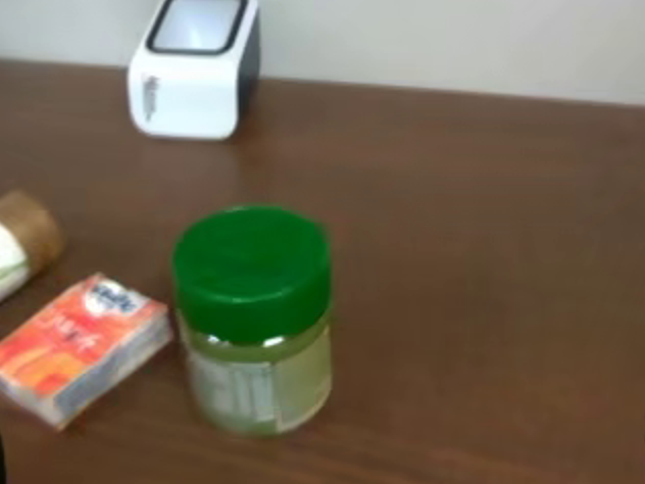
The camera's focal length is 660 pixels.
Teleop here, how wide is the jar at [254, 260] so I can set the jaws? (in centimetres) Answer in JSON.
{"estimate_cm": 6.0}

